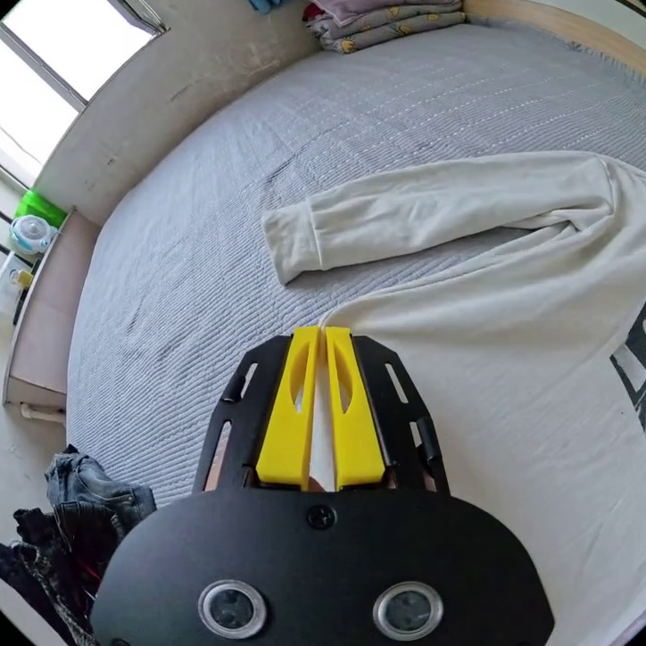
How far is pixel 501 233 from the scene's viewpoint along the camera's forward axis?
214 millimetres

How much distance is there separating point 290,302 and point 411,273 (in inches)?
5.57

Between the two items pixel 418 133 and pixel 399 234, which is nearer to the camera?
pixel 399 234

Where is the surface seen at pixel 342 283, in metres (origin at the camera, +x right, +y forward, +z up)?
(0.021, 0.277, 0.044)

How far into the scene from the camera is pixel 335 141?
39.0 centimetres

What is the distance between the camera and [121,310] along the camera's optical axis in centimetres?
51.9

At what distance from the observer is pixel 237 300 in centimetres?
33.7

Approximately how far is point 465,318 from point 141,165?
1662mm

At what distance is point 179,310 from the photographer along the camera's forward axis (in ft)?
1.291

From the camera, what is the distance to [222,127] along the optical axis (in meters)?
0.751

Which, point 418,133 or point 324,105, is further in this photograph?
point 324,105

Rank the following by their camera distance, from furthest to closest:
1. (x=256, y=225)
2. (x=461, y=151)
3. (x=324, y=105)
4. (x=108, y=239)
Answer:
(x=108, y=239) > (x=324, y=105) > (x=256, y=225) > (x=461, y=151)

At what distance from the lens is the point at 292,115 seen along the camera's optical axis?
20.68 inches

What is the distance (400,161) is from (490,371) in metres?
0.301

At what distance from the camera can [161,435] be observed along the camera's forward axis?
314 mm

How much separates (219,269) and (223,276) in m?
0.022

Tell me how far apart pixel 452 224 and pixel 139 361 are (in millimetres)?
540

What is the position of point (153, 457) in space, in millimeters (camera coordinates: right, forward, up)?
(-265, 308, -209)

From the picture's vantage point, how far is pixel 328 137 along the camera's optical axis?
1.328 ft

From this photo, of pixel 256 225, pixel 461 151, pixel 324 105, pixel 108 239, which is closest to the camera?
pixel 461 151

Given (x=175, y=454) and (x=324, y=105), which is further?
(x=324, y=105)

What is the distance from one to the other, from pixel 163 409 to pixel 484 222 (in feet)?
1.579

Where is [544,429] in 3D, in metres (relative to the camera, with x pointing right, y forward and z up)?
(0.180, 0.146, -0.088)
